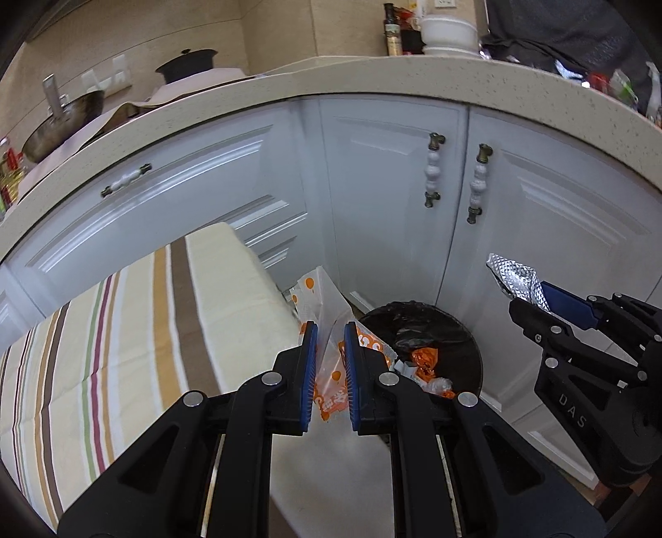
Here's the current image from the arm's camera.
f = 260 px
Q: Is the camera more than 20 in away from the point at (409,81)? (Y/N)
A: N.
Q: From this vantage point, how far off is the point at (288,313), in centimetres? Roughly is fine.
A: 24 cm.
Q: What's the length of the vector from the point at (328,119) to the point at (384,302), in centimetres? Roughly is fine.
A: 48 cm.
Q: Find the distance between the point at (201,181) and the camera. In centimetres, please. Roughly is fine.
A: 47 cm.
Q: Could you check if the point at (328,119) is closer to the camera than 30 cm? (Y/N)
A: N.
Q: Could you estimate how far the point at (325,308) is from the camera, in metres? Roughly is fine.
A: 0.12 m.
